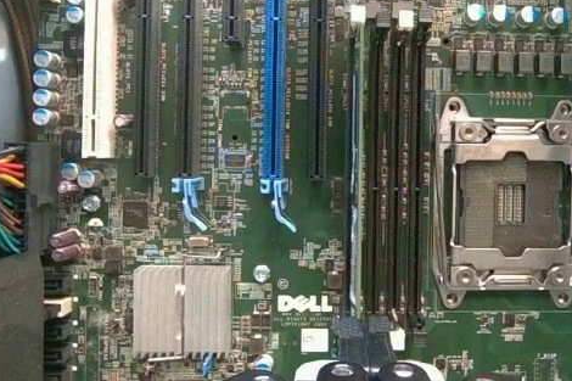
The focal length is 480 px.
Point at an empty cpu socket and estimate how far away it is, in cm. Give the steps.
Location: (514, 202)
Edge pixels: (512, 118), (512, 290)
Apparent span = 290 - 118 = 172 px
Actual span ≈ 8.5 cm
Depth = focal length · actual span / apparent span = 480 · 8.5 / 172 = 23.7 cm
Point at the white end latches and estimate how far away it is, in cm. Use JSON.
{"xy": [407, 16], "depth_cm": 22.0}
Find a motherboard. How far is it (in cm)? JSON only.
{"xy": [253, 257], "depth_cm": 23.6}
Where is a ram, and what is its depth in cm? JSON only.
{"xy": [352, 161], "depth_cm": 23.4}
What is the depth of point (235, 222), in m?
0.236
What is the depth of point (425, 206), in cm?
23.7
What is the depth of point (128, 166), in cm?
23.5
